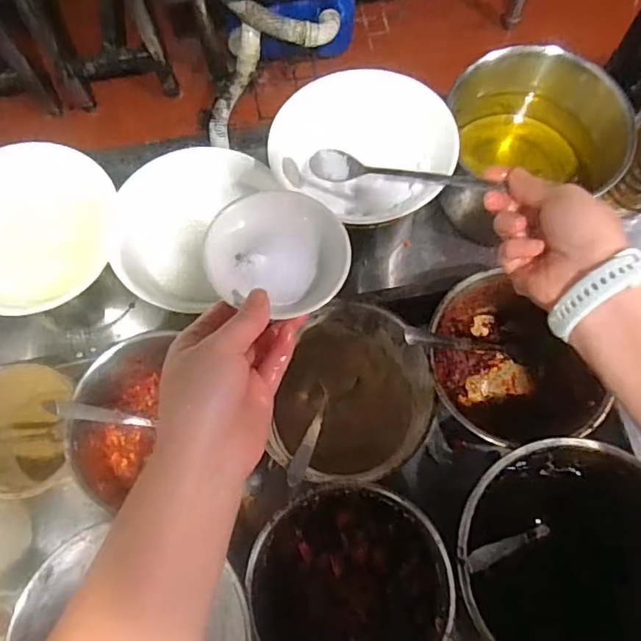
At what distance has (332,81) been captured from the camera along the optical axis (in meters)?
0.471

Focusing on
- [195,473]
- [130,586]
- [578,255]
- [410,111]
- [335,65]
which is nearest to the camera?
[130,586]

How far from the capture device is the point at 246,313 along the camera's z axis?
0.334m

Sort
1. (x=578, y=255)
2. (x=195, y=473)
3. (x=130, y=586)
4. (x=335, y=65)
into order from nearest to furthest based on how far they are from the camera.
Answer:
(x=130, y=586)
(x=195, y=473)
(x=578, y=255)
(x=335, y=65)

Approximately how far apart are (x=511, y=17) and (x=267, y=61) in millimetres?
767

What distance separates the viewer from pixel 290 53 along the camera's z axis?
162.5cm

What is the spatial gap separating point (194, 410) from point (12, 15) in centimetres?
152.1

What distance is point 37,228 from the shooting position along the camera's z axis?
1.508 ft

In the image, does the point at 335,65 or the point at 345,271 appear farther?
the point at 335,65

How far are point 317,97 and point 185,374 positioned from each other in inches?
11.45

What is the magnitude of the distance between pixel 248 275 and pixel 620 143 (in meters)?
0.344

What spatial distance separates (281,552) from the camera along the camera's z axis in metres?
0.397

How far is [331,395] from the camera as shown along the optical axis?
0.503 metres

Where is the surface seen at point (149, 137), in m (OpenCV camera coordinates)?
(-0.530, -0.569, 1.713)

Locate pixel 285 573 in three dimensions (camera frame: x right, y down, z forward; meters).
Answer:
(-0.025, 0.180, 0.392)

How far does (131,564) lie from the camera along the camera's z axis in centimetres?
25.1

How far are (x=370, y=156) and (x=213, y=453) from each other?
0.291 meters

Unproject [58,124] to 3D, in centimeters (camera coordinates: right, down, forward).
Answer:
(-78.3, -58.6, 165.1)

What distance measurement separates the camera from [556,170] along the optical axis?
547 millimetres

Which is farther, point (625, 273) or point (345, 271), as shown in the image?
point (345, 271)

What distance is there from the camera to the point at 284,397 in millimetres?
493

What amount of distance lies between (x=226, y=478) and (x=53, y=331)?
1.204ft
